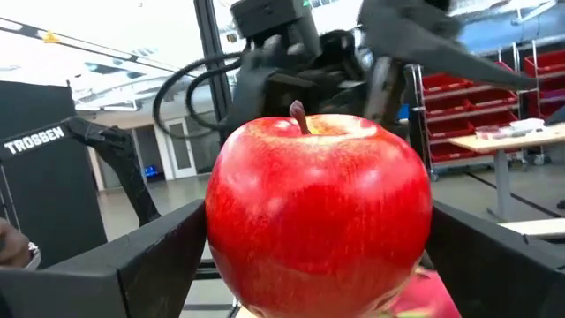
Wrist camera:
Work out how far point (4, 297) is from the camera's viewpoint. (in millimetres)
38
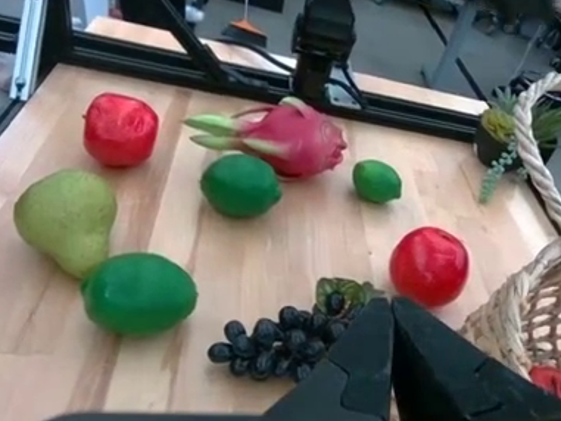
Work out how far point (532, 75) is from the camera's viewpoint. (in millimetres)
3143
